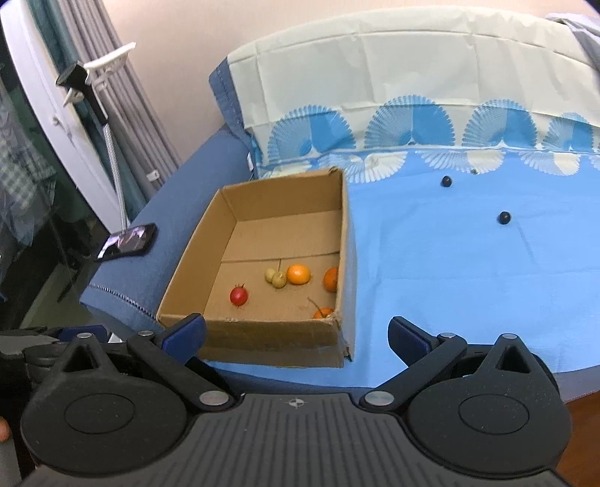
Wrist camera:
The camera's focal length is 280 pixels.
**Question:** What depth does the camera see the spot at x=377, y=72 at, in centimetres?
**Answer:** 63.4 centimetres

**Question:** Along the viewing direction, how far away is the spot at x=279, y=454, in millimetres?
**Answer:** 41 millimetres

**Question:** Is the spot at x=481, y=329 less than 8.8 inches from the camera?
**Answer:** No

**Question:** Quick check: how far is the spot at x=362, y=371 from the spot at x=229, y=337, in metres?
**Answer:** 0.201 metres

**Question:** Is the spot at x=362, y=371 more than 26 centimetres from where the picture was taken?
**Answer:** Yes

